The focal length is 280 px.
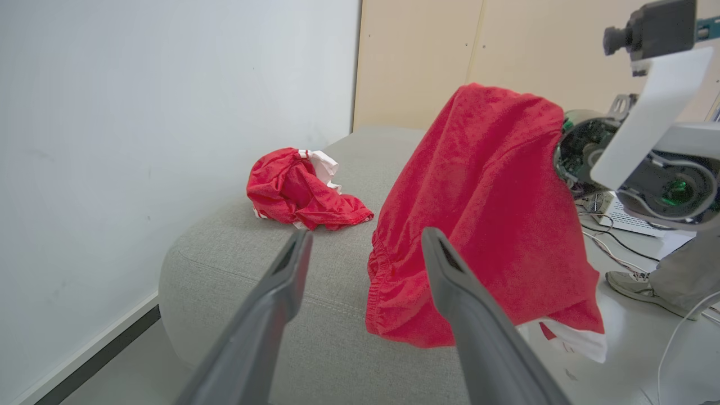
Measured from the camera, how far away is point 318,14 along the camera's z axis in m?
1.03

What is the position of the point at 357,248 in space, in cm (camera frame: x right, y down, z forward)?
(-0.5, 5.0, 39.7)

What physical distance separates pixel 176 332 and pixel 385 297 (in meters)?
0.37

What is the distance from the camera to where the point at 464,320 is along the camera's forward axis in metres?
0.07

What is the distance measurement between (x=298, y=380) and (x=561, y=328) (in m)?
0.32

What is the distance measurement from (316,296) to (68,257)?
1.543 feet

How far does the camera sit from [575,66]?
1.08 metres

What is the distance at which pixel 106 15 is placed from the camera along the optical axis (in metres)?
0.43

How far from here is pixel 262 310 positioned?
0.237 ft

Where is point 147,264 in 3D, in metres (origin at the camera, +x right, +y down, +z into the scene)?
(-0.485, 0.113, 0.609)

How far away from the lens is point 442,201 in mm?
231

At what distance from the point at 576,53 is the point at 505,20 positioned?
315 mm

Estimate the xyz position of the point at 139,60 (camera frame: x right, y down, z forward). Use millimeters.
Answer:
(-419, -291, 496)

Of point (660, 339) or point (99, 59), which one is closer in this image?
point (99, 59)

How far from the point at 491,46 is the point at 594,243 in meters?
0.93

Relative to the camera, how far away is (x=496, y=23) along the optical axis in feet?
3.67

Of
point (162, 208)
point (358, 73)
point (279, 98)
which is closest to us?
point (162, 208)

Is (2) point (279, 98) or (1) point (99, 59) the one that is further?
(2) point (279, 98)

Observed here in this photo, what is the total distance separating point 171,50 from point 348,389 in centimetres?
71.1

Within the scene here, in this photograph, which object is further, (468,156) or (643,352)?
(643,352)

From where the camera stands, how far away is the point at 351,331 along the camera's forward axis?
331mm

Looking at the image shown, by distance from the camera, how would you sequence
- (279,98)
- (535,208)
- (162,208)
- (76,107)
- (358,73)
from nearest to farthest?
1. (535,208)
2. (76,107)
3. (162,208)
4. (279,98)
5. (358,73)

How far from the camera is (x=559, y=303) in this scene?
20.7 cm
